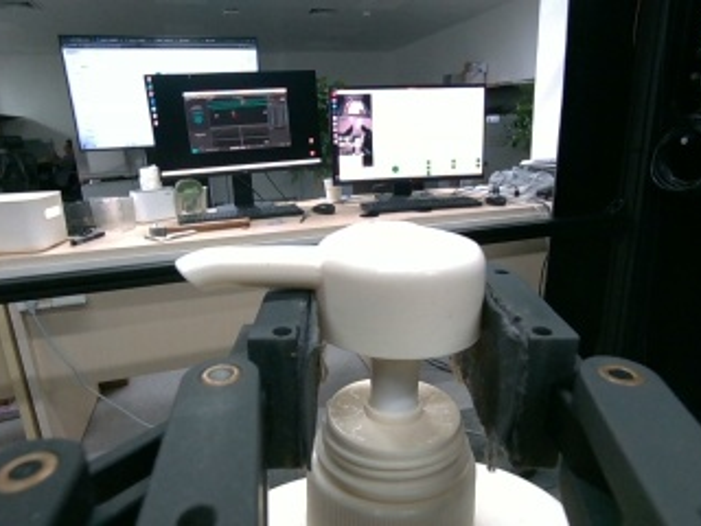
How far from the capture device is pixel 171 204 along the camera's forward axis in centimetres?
166.8

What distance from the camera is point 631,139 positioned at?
117.4 cm

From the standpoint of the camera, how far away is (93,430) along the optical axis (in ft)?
5.620

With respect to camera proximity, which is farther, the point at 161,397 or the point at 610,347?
the point at 161,397

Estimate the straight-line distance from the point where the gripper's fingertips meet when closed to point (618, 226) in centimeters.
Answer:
132.7

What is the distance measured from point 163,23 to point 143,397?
4538 millimetres

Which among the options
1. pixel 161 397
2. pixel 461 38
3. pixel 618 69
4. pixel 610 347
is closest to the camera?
pixel 618 69

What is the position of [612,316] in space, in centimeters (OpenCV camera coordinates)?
(72.6, 14.9, 130.9)

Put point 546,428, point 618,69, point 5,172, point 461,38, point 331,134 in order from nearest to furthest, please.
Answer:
point 546,428, point 618,69, point 331,134, point 5,172, point 461,38

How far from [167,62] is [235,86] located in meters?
2.390

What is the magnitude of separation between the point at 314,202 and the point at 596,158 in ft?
3.306

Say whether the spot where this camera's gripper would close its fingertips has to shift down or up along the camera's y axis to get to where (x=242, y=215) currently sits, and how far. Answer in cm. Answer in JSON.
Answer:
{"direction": "up", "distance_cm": 16.4}

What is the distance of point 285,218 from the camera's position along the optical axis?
1.616m

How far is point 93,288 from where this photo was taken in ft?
2.877

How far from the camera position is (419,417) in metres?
0.099

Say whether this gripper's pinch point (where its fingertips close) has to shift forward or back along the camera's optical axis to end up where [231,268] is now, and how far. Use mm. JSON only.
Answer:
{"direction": "back", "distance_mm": 21}

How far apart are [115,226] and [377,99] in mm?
1006

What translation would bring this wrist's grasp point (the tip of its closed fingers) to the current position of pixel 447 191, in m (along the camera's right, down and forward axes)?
(0.365, -0.281, 1.714)

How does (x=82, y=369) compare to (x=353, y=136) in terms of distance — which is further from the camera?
(x=353, y=136)

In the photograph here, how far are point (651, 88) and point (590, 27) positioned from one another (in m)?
0.205

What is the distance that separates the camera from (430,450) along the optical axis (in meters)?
0.092

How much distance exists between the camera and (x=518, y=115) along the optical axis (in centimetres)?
481.8

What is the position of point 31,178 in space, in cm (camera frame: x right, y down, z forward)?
(-357.8, -94.8, 527.5)

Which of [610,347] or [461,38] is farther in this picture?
[461,38]

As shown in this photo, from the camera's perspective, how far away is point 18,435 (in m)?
1.715

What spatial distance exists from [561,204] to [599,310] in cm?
34.1

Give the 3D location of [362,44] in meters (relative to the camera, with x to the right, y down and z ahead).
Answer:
(0.154, -2.784, 6.027)
